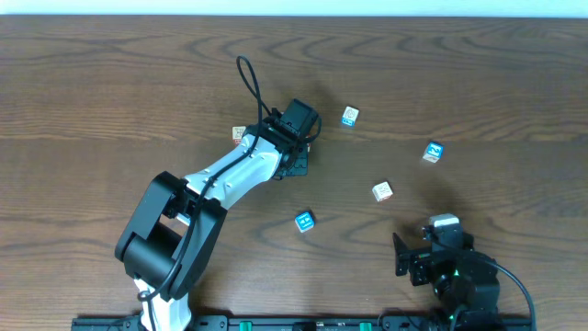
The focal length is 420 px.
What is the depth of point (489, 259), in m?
0.619
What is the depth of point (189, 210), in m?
0.503
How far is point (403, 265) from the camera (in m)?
0.744
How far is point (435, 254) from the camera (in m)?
0.719
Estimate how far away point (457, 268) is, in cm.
61.4
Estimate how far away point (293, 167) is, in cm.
83.0
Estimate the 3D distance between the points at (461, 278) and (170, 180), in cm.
43.1
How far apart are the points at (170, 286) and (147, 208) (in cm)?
9.4
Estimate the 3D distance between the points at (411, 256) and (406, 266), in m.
0.028
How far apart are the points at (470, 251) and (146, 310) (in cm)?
48.9
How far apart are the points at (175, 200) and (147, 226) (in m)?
0.046
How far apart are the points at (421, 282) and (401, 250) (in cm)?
7.2
